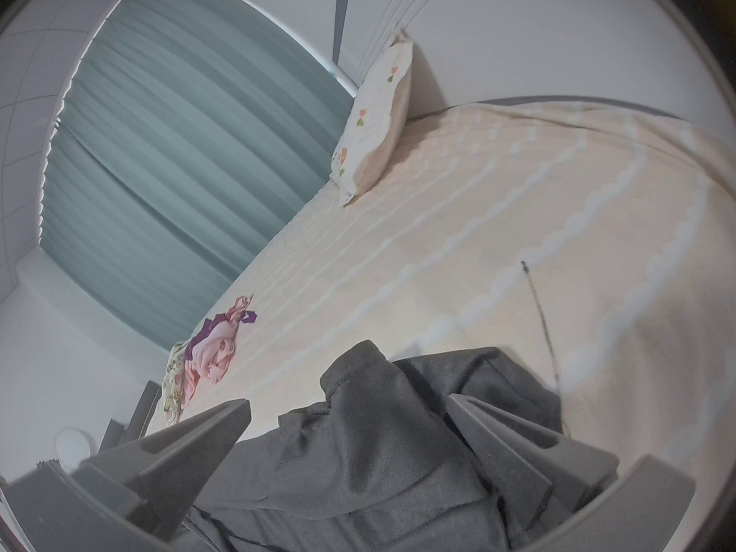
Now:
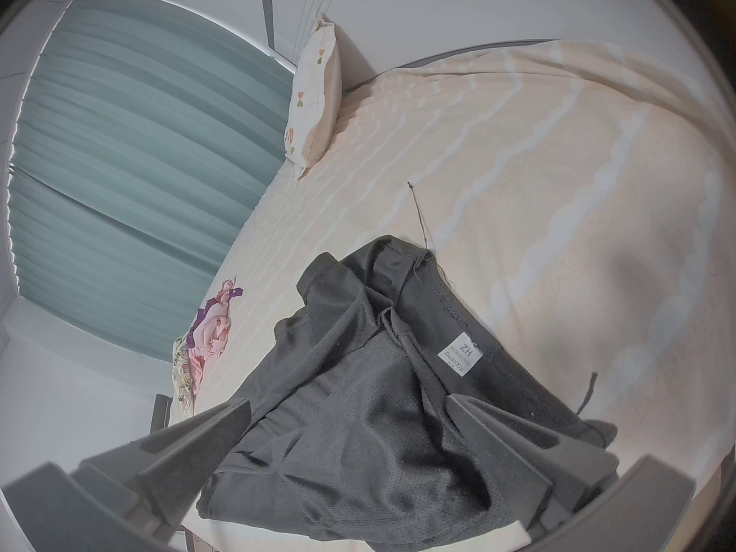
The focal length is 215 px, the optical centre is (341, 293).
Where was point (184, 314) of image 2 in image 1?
[193, 308]
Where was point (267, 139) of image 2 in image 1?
[313, 156]
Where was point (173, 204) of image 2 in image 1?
[207, 200]
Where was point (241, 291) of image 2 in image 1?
[254, 317]
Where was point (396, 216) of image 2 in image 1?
[496, 308]
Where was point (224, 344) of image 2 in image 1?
[223, 373]
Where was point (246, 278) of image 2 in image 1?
[264, 304]
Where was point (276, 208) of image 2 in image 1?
[311, 231]
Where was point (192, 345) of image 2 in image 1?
[190, 358]
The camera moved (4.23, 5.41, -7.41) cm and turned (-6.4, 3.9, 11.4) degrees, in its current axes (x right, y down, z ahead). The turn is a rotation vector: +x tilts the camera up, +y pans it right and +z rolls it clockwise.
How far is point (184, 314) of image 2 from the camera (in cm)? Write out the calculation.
In image 1: (193, 308)
Lens distortion: too large to triangulate
Depth by eye ≈ 187.6 cm
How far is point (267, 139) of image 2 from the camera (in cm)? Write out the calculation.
In image 1: (313, 156)
Lens distortion: too large to triangulate
Depth by eye ≈ 121.7 cm
